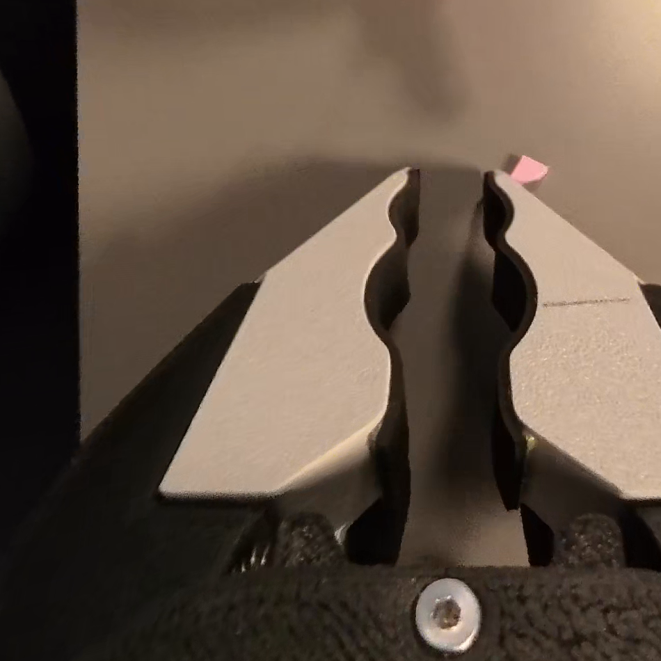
Looking at this photo, would you say the point at [180, 571] is nearer to the camera than the point at [186, 365]? (Y/N) Y
how far away is the point at [550, 129] from the camera in this shot
Give it in cm. about 14.2 cm
What's the depth of the point at [505, 17] in this frame, in cm? about 15.1 cm
Tell me the distance from the camera to the point at [230, 472]. Give it in cm. about 7.5 cm
Which is closer: the point at [590, 218], the point at [9, 76]? the point at [590, 218]
Estimate, in the real 3D scene, the distance from the point at [505, 17] to the point at [550, 129]. Give it in cm. about 4.1 cm
